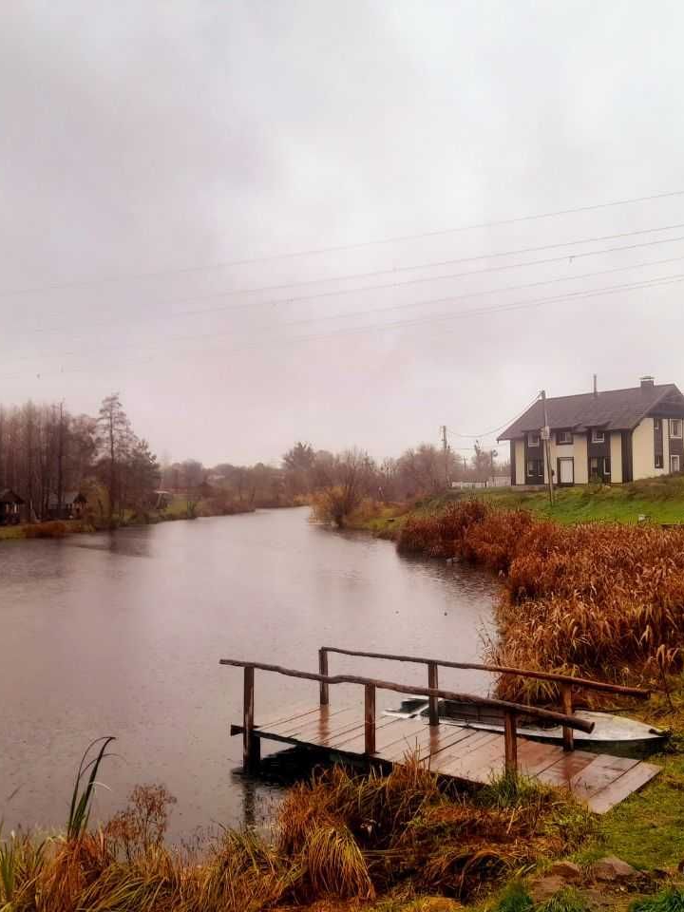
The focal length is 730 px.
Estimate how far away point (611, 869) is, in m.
4.82
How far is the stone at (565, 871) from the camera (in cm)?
497.7
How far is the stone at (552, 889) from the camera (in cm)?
482.6
